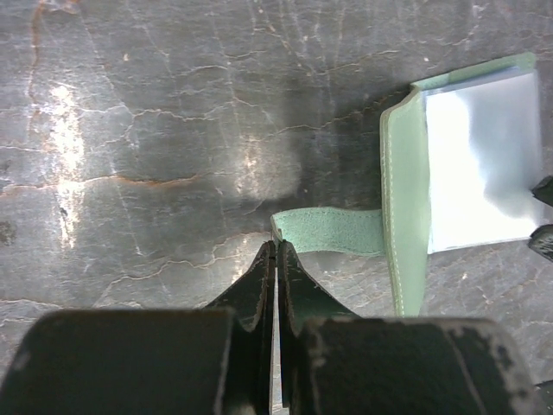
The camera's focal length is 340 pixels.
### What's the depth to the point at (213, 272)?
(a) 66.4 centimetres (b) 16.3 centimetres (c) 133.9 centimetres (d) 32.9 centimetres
(b)

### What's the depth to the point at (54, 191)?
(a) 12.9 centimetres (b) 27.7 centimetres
(a)

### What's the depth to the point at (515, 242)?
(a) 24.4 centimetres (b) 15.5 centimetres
(a)

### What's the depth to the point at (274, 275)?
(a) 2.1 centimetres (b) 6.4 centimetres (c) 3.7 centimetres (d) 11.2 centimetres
(d)

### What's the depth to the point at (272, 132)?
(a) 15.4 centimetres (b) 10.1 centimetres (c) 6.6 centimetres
(a)

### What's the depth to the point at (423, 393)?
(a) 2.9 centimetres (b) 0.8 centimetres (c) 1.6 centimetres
(a)

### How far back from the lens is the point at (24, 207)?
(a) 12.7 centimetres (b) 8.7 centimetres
(a)

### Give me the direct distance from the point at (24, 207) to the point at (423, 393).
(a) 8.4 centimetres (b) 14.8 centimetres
(b)

